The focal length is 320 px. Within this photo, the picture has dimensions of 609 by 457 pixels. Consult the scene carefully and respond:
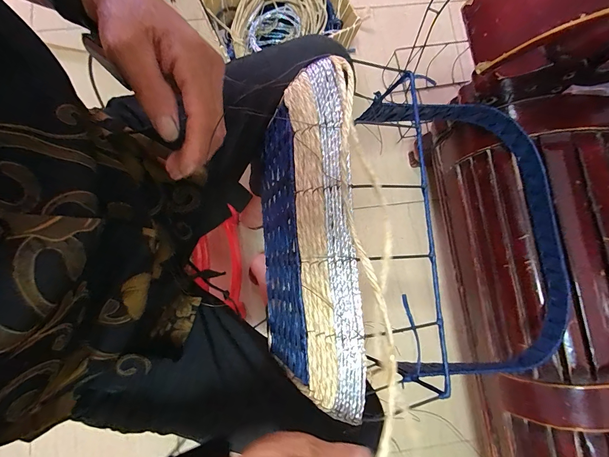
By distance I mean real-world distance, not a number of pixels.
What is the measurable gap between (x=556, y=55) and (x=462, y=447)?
0.956 metres

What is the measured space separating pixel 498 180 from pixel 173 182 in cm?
55.8

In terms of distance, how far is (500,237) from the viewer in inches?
23.43

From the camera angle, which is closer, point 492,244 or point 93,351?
point 93,351

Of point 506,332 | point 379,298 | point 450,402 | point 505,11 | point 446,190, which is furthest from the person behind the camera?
point 450,402

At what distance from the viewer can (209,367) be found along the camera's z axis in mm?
389

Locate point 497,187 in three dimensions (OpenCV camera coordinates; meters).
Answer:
(0.360, -0.077, 0.595)

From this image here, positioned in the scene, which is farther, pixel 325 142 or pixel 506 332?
pixel 506 332

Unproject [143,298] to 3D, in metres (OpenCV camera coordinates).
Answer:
(-0.144, 0.063, 0.284)

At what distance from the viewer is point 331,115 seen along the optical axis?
30.7cm

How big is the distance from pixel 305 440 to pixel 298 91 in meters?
0.310

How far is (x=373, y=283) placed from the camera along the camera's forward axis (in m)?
0.247

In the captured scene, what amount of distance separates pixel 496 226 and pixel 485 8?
0.359 m

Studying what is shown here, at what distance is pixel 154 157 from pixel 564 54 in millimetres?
573

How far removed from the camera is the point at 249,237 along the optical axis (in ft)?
2.730

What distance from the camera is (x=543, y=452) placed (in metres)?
0.536

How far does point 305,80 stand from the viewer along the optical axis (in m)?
0.318

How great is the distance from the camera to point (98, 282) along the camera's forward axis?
10.18 inches

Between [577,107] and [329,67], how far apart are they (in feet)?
1.885

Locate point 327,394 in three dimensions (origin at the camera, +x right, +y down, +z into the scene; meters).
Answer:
(0.021, 0.150, 0.288)

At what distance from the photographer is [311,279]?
0.990 ft

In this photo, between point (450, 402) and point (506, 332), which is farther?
point (450, 402)

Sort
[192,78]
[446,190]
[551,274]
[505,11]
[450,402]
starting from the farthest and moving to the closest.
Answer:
[450,402]
[446,190]
[551,274]
[505,11]
[192,78]
